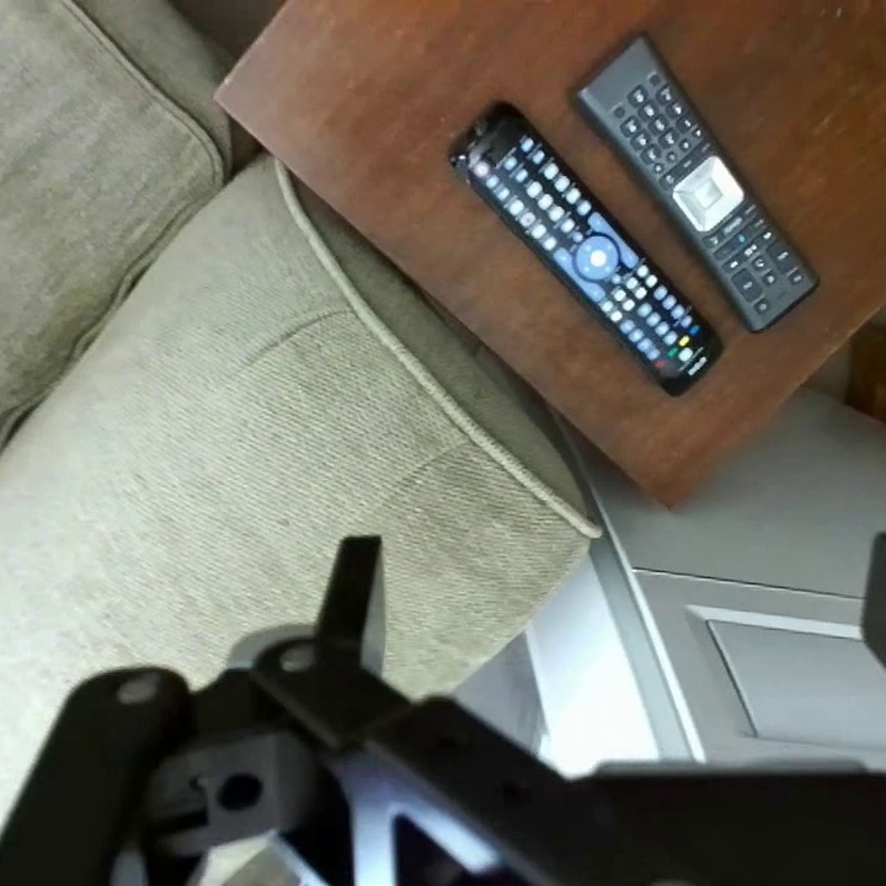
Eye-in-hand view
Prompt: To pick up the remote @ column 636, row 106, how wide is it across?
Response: 4.7 cm

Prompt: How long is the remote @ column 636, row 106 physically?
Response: 19.1 cm

